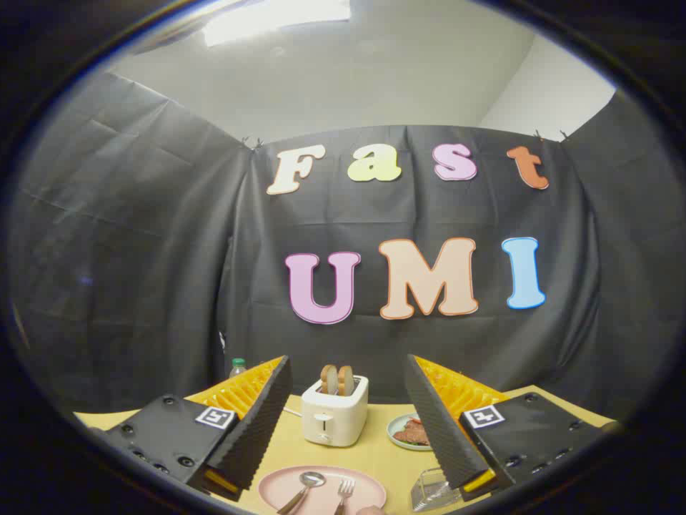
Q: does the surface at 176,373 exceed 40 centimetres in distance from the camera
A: Yes
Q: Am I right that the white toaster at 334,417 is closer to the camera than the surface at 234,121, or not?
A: Yes
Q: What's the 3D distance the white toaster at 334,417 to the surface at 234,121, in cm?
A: About 234.4 centimetres, straight-line.
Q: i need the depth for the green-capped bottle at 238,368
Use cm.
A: It's about 46.9 centimetres away.
